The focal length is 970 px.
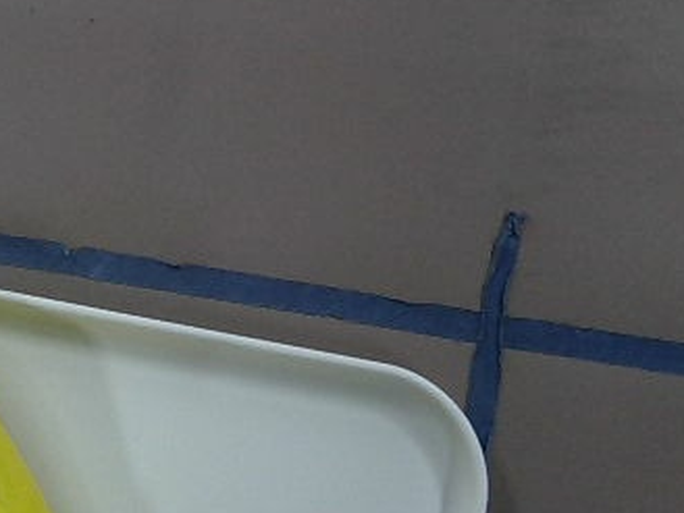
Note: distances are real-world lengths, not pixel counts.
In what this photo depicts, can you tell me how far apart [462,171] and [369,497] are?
0.10m

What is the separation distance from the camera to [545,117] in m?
0.31

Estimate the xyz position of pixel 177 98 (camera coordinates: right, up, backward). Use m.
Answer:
(-0.054, 0.052, -0.312)

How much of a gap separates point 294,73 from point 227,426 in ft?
0.38

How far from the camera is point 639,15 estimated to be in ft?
1.05

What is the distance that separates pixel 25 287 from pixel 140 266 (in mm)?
37

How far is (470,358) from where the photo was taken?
11.82 inches

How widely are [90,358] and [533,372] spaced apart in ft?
0.44

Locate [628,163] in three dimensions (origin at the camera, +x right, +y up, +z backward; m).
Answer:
(0.089, 0.029, -0.312)

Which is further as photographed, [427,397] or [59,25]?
[59,25]

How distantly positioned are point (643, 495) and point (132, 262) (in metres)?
0.17

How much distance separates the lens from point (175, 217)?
0.30m

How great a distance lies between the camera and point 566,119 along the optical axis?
1.029 feet

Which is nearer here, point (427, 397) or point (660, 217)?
point (427, 397)

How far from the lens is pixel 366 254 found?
0.999 ft

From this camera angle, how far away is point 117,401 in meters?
0.29

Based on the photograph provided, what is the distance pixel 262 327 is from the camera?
0.30 meters

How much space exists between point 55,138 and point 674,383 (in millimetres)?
207

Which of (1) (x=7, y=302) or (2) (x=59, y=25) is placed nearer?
(1) (x=7, y=302)

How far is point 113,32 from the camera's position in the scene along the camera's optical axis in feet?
1.03

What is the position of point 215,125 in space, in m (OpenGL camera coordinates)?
(-0.041, 0.043, -0.311)
